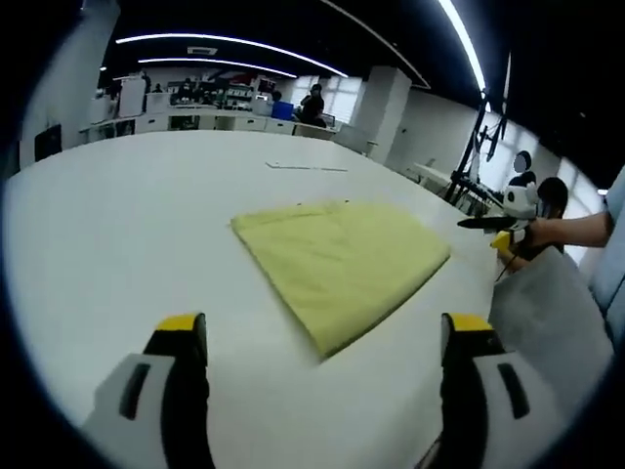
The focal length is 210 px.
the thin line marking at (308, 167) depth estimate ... 59cm.
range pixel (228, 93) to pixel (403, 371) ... 660cm.
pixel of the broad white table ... (146, 225)
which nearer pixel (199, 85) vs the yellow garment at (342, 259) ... The yellow garment at (342, 259).
